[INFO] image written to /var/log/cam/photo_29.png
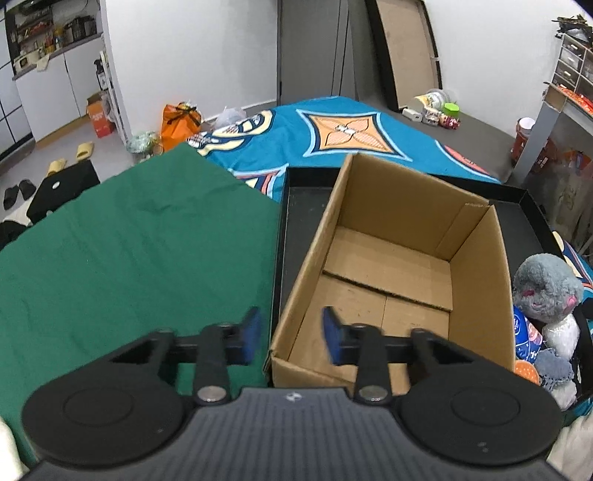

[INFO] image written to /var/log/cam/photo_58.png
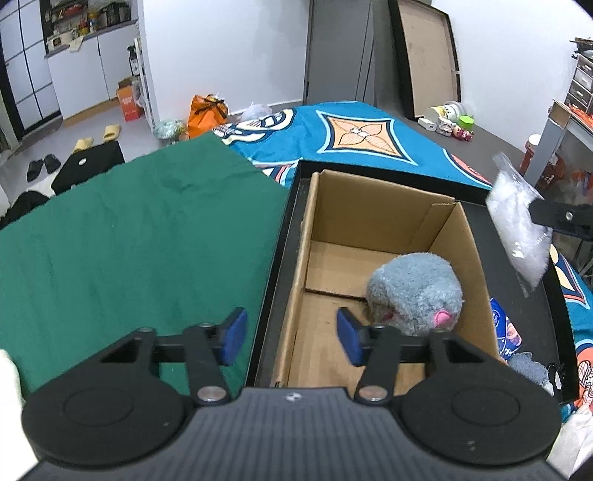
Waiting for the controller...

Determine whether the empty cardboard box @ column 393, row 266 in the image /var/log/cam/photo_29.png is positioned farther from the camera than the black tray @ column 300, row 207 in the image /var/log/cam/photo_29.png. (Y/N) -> N
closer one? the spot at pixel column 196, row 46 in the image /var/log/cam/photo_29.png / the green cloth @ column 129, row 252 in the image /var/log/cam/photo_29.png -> the green cloth @ column 129, row 252 in the image /var/log/cam/photo_29.png
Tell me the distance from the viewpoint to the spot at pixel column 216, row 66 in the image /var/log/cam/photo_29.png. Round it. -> 113 cm
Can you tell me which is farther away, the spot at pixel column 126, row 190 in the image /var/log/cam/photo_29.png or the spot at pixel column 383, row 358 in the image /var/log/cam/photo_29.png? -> the spot at pixel column 126, row 190 in the image /var/log/cam/photo_29.png
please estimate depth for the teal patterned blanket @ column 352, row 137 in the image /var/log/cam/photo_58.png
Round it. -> 49 cm
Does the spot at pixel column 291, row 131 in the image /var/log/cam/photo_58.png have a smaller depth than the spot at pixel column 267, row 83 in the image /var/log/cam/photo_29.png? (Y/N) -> Y
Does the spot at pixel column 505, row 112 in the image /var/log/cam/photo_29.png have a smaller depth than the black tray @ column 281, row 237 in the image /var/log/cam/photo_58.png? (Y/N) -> N
